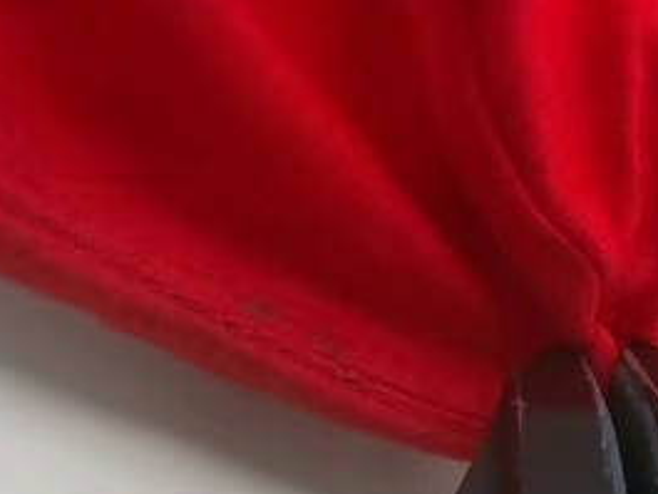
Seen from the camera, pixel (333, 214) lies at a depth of 0.109 meters.
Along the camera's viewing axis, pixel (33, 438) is 0.108 meters out.
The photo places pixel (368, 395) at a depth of 0.102 meters.
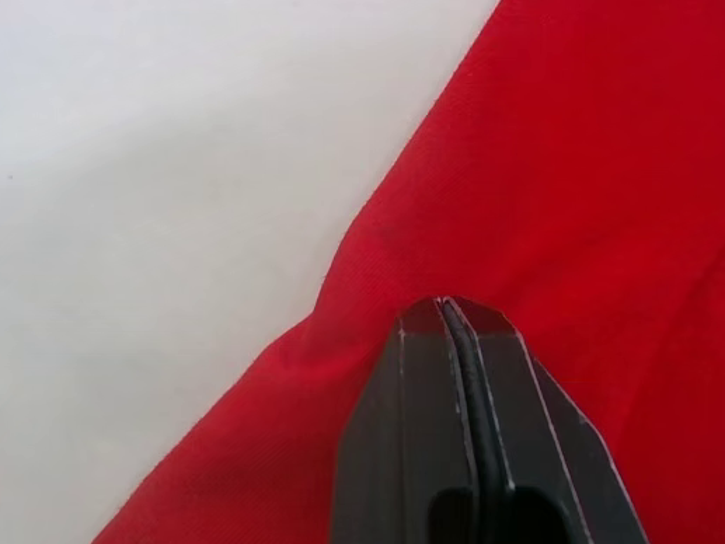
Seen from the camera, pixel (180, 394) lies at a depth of 0.102 meters.
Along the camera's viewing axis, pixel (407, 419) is 0.061 meters out.
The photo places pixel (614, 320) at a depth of 0.092 meters.
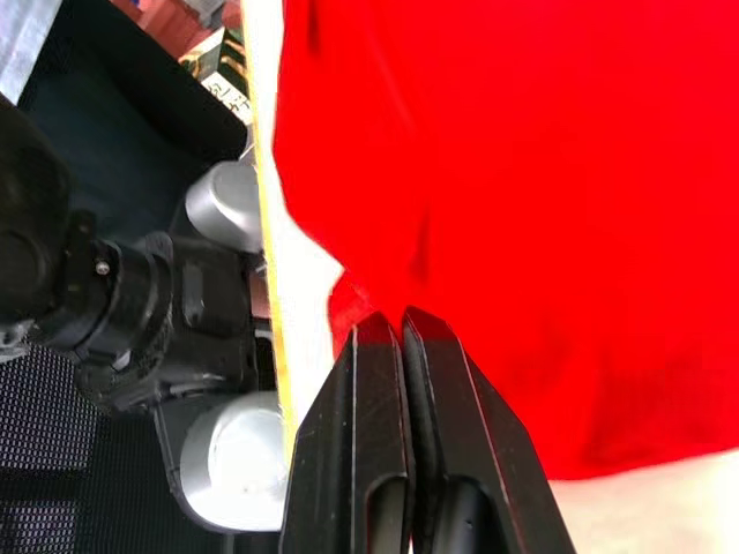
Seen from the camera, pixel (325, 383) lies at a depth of 0.071 meters.
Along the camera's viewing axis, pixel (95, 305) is 0.234 meters out.
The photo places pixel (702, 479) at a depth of 0.116 meters.
